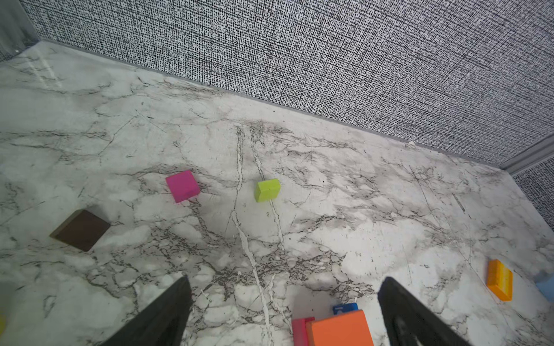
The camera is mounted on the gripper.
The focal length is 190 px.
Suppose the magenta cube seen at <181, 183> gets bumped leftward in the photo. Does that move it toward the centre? no
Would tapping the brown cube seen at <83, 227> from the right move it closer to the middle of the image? no
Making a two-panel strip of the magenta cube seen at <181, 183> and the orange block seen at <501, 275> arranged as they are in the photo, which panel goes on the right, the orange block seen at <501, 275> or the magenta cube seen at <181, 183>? the orange block
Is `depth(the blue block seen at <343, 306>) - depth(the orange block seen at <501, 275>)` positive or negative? negative
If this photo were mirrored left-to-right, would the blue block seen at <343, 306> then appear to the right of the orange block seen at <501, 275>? yes
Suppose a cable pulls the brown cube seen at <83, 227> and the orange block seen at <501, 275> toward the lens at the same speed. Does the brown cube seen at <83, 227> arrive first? yes
